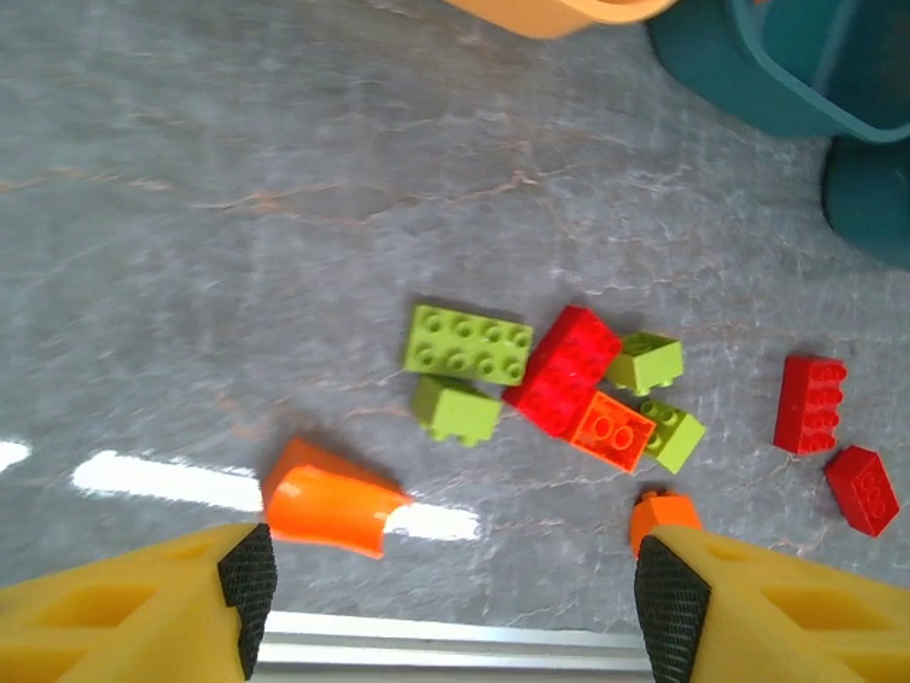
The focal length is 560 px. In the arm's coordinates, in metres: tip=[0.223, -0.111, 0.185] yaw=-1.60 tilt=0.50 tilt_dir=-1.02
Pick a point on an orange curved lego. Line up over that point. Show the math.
Orange curved lego: at (323, 501)
Spot straight below the gripper: (295, 356)
Offset right in the image ≈ 0.004 m
Offset up in the image ≈ -0.060 m
Image right, in the arm's axes = (cos(yaw), sin(yaw)) = (cos(-1.60), sin(-1.60)) = (-0.029, -1.000)
Image up, in the arm's axes = (-sin(yaw), cos(yaw)) = (1.000, -0.029)
Move = offset right × image right + offset up × image up = 0.004 × (-0.029, -1.000) + (-0.060) × (1.000, -0.029) = (-0.060, -0.002) m
New position = tip + move = (0.223, -0.111) + (-0.060, -0.002) = (0.163, -0.113) m
Length of the move = √((-0.060)² + (-0.002)²) = 0.060 m
Lined up before moving (within 0.02 m)? 0.060 ≥ 0.02, so no
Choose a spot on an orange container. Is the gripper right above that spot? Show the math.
Orange container: at (555, 22)
Spot straight below the gripper: (295, 356)
Offset right in the image ≈ 0.108 m
Offset up in the image ≈ 0.139 m
Image right, in the arm's axes = (cos(yaw), sin(yaw)) = (cos(-1.60), sin(-1.60)) = (-0.029, -1.000)
Image up, in the arm's axes = (-sin(yaw), cos(yaw)) = (1.000, -0.029)
Move = offset right × image right + offset up × image up = 0.108 × (-0.029, -1.000) + 0.139 × (1.000, -0.029) = (0.136, -0.112) m
New position = tip + move = (0.223, -0.111) + (0.136, -0.112) = (0.359, -0.223) m
Length of the move = √(0.136² + (-0.112)²) = 0.176 m
Lined up (within 0.02 m)? 0.176 ≥ 0.02, so no
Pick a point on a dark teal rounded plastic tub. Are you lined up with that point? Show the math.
Dark teal rounded plastic tub: at (848, 49)
Spot straight below the gripper: (295, 356)
Offset right in the image ≈ 0.329 m
Offset up in the image ≈ 0.157 m
Image right, in the arm's axes = (cos(yaw), sin(yaw)) = (cos(-1.60), sin(-1.60)) = (-0.029, -1.000)
Image up, in the arm's axes = (-sin(yaw), cos(yaw)) = (1.000, -0.029)
Move = offset right × image right + offset up × image up = 0.329 × (-0.029, -1.000) + 0.157 × (1.000, -0.029) = (0.147, -0.334) m
New position = tip + move = (0.223, -0.111) + (0.147, -0.334) = (0.370, -0.445) m
Length of the move = √(0.147² + (-0.334)²) = 0.365 m
Lined up (within 0.02 m)? 0.365 ≥ 0.02, so no
